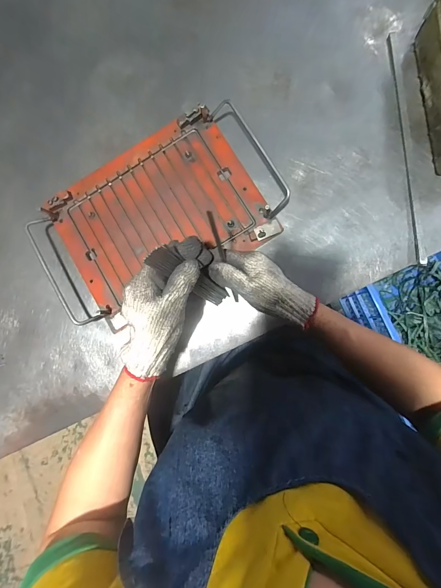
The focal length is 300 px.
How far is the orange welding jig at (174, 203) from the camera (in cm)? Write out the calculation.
Edges: (51, 284), (267, 153)
True size ~ 39.6 cm
Apparent size = sqrt((267 - 51)**2 + (284 - 153)**2) = 253 px
Depth = focal length * true size / apparent size = 300 * 39.6 / 253 = 47.0 cm
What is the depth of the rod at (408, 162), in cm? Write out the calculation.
Edges: (390, 33), (422, 264)
True size ~ 35.2 cm
Apparent size = sqrt((422 - 390)**2 + (264 - 33)**2) = 233 px
Depth = focal length * true size / apparent size = 300 * 35.2 / 233 = 45.3 cm
